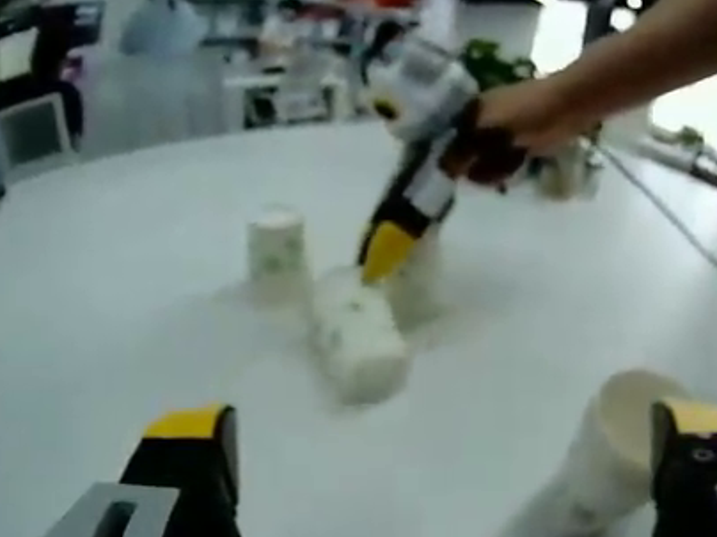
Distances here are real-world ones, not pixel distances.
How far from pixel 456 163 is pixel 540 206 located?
469mm

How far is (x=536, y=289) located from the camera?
1.335 ft

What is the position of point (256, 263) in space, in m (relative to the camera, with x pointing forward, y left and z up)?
(0.351, 0.097, 0.004)

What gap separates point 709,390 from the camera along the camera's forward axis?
0.243m

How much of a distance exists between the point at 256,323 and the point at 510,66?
690 mm

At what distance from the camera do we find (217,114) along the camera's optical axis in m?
0.990

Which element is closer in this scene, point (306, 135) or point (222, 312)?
point (222, 312)

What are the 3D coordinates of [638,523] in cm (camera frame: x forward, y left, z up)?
(15.7, -17.3, -17.9)

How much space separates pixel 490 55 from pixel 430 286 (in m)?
0.601

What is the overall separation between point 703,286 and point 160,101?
1306 millimetres

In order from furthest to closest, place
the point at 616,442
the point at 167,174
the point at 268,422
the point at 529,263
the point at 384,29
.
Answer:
the point at 384,29, the point at 167,174, the point at 529,263, the point at 268,422, the point at 616,442

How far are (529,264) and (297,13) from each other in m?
5.294

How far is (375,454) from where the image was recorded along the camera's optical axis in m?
0.232

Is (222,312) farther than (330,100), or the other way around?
(330,100)

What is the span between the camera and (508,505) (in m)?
0.192

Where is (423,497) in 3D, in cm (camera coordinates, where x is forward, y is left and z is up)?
(20.3, -3.3, -14.4)

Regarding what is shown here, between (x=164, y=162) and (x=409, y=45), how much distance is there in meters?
0.716

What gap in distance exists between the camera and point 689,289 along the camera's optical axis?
0.409 metres

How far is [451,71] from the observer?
25.8cm

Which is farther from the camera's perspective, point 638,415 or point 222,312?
point 222,312

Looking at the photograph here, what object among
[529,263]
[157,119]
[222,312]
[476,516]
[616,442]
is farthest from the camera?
[157,119]

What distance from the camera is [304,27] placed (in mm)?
4417

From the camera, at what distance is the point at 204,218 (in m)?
0.524
